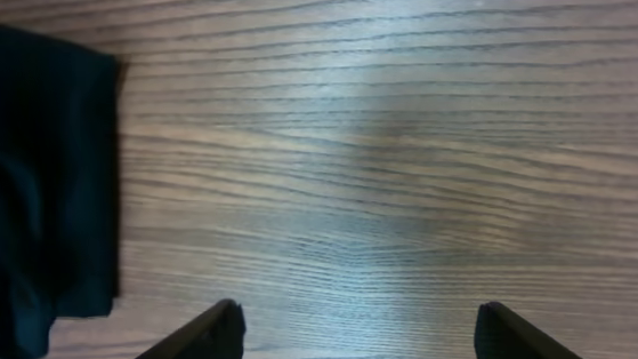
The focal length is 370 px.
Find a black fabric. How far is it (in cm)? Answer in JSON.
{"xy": [56, 78], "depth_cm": 22.5}
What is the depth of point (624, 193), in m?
0.228
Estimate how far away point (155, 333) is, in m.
0.284
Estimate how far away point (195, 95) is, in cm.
23.1
